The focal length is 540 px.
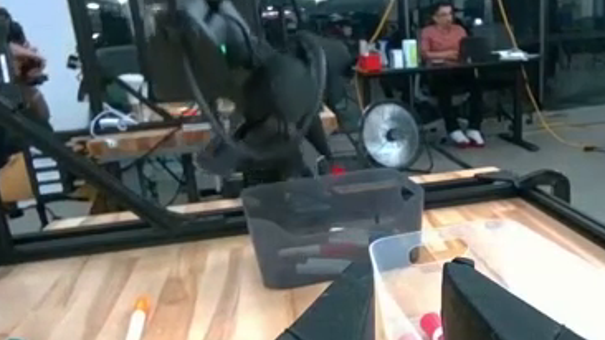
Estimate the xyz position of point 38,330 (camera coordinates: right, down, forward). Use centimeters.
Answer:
(-25.6, 15.9, 55.1)

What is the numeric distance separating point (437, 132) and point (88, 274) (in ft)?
11.549

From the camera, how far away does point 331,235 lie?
0.557 m

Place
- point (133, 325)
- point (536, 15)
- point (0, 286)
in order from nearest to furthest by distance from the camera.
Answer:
1. point (133, 325)
2. point (0, 286)
3. point (536, 15)

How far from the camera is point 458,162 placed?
143.52 inches

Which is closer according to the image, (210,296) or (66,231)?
(210,296)

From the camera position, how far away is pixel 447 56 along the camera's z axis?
3613 millimetres

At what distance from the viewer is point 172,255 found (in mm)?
711

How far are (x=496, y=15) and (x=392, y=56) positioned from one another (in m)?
1.064

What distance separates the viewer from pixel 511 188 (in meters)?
0.765

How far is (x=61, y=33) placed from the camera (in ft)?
12.221

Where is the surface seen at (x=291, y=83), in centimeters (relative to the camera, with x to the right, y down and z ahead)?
(-0.8, -7.8, 49.8)

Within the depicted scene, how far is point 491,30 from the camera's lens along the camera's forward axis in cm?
397.7

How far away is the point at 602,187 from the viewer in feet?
9.986

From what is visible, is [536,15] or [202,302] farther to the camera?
[536,15]

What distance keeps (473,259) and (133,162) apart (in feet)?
4.439

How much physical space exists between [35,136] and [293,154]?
1.178ft

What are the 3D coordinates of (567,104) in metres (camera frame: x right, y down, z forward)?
(2.194, -0.545, 4.244)

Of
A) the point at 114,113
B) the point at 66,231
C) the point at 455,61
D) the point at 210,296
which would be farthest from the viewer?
the point at 455,61

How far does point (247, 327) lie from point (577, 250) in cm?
37.2

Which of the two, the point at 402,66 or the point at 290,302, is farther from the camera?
the point at 402,66

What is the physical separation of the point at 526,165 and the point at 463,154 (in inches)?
18.44

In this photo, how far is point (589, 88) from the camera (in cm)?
421.1
